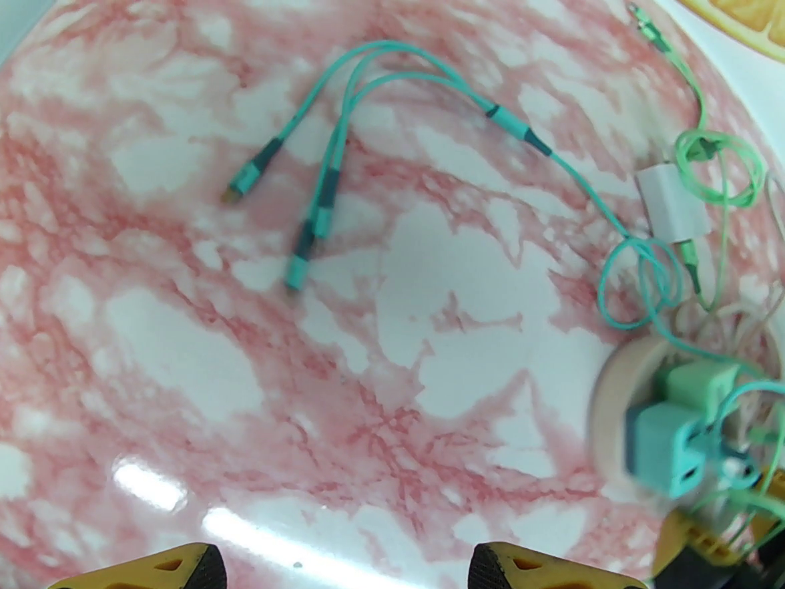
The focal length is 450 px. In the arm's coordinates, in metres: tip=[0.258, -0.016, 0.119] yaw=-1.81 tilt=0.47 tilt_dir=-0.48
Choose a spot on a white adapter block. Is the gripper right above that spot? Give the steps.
White adapter block: at (676, 212)
Spot straight below the gripper: (290, 437)
Offset right in the image ≈ 0.229 m
Offset up in the image ≈ 0.127 m
Image right, in the arm's axes = (cos(yaw), sin(yaw)) = (cos(-1.81), sin(-1.81)) = (-0.237, -0.972)
Image up, in the arm's axes = (-sin(yaw), cos(yaw)) = (0.972, -0.237)
Move = offset right × image right + offset up × image up = 0.229 × (-0.237, -0.972) + 0.127 × (0.972, -0.237) = (0.069, -0.253) m
New position = tip + move = (0.258, -0.016) + (0.069, -0.253) = (0.327, -0.269) m
Distance to move = √(0.069² + (-0.253)²) = 0.262 m
Lined up (within 0.02 m)? 0.262 ≥ 0.02, so no
